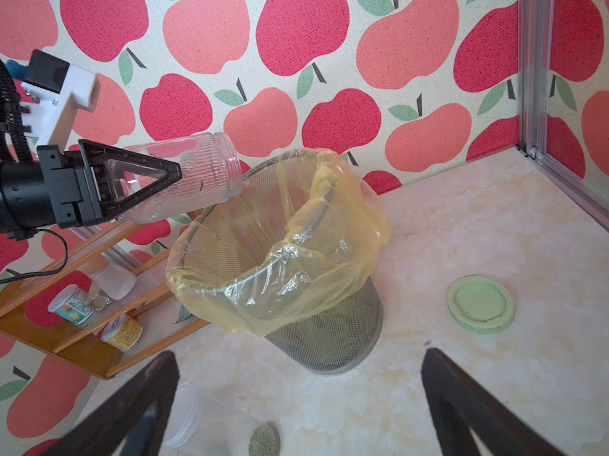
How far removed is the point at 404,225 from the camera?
0.555 meters

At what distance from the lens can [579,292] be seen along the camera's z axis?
1.130 ft

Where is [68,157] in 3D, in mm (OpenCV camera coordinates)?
(-198, -55, 205)

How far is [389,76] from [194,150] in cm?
46.1

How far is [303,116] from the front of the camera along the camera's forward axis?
594 millimetres

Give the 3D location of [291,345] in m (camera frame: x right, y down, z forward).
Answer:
(-0.019, 0.154, 0.365)

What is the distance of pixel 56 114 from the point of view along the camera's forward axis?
21.2 cm

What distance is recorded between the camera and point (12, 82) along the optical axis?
0.201 m

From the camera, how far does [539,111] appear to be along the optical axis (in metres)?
0.538

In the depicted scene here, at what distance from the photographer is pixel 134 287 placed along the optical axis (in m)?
0.614

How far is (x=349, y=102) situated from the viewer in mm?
571

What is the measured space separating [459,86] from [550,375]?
1.630 ft

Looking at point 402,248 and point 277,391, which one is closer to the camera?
point 277,391

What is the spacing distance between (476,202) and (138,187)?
564mm

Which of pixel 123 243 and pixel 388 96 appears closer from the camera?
pixel 388 96

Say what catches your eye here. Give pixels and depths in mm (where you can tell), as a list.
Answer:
- wide ribbed clear jar (185,177)
- orange-brown wooden rack (87,350): 640 mm
- pale green round lid (481,303): 385 mm

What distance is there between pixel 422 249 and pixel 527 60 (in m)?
0.394

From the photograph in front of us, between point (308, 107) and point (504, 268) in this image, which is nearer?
point (504, 268)
